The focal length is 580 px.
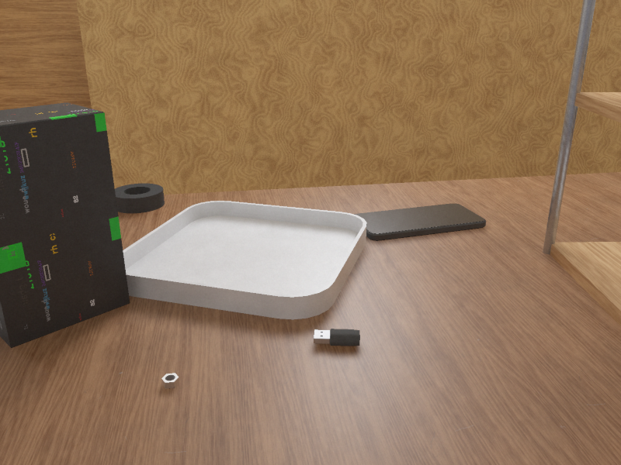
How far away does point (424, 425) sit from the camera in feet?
1.121

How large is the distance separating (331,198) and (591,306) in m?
0.351

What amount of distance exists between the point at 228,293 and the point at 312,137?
70.1cm

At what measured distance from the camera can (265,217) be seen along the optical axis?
0.659 meters

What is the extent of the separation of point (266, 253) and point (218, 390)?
8.51 inches

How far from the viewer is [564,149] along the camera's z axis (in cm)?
53.6

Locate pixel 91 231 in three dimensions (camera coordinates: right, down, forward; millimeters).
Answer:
(-167, -1, 440)

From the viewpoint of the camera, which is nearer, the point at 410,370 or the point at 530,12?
the point at 410,370

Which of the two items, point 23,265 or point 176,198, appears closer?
point 23,265

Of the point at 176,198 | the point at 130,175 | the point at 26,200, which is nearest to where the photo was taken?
the point at 26,200

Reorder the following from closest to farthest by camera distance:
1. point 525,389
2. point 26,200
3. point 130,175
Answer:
point 525,389, point 26,200, point 130,175

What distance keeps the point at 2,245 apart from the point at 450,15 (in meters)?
0.929

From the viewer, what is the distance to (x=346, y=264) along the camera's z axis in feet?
1.694

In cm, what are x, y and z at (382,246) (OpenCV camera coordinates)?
(7.4, 1.5, 59.4)

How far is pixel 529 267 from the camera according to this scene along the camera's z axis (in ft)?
1.792

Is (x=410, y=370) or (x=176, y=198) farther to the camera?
(x=176, y=198)

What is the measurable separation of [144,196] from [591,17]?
50.2cm

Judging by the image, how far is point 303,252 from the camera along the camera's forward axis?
0.574 metres

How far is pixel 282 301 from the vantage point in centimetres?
45.2

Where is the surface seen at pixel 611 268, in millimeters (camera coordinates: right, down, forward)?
(271, 33, 518)

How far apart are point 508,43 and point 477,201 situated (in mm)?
535

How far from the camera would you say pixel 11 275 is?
1.330 ft

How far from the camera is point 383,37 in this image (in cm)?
107.3
